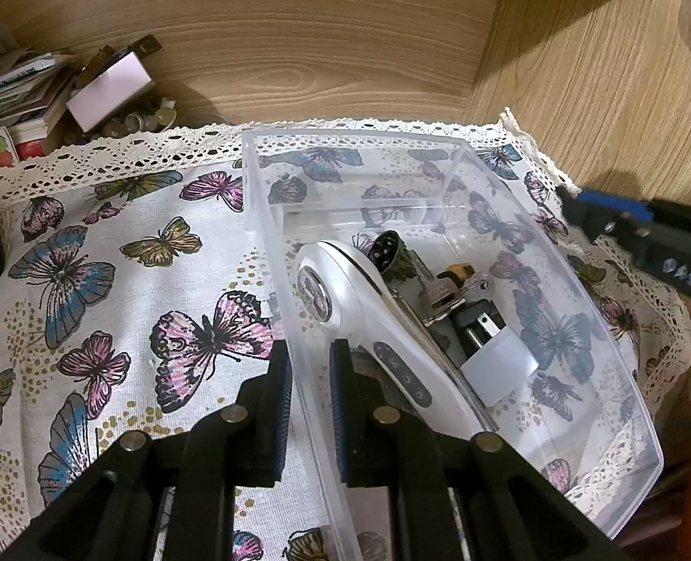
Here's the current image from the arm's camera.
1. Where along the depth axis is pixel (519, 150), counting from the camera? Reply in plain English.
From the viewpoint of this photo, pixel (519, 150) is 37.5cm away.
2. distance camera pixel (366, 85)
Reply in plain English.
Relative to the camera, pixel (366, 85) sits at a depth of 36.3cm.
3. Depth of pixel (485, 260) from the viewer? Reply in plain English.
Looking through the camera, pixel (485, 260) is about 23.0cm away.
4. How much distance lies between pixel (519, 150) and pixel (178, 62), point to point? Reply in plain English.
The 3D distance between pixel (519, 150) and pixel (178, 62) comes to 41.7cm.
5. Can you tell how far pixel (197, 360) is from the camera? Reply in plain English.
The distance from the camera to pixel (197, 360) comes out to 15.9cm.
